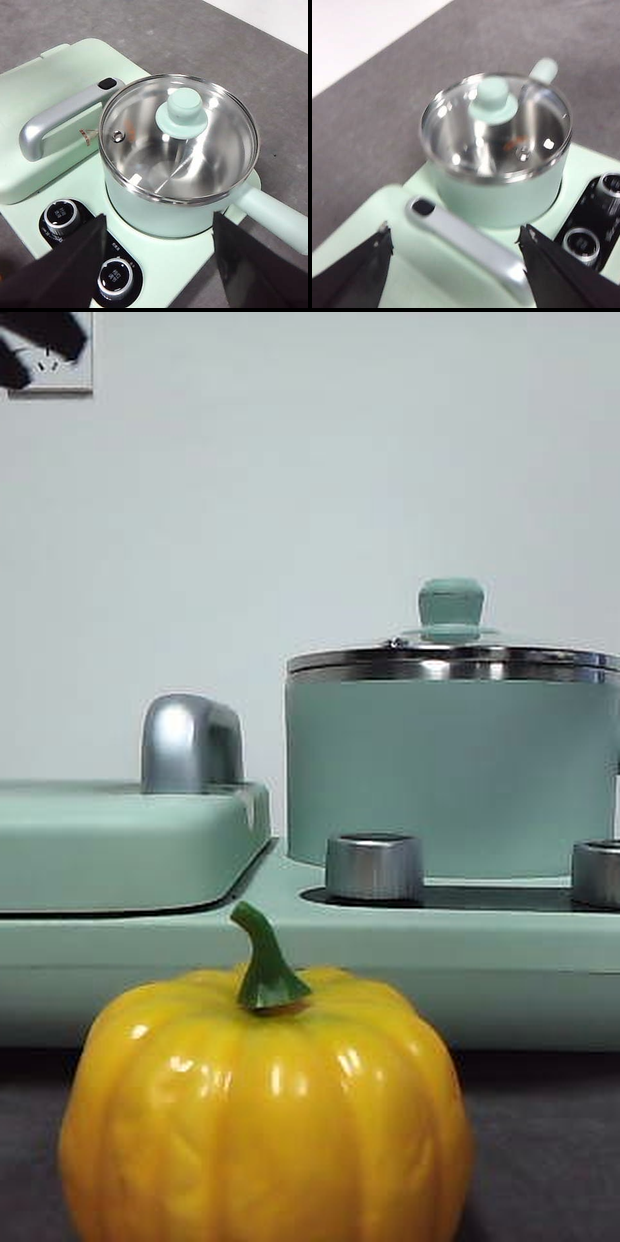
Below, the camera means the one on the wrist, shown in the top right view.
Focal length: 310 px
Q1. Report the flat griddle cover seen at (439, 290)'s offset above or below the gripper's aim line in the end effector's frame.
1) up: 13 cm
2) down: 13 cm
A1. 2

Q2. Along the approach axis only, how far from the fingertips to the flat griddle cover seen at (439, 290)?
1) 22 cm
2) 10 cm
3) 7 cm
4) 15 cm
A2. 2

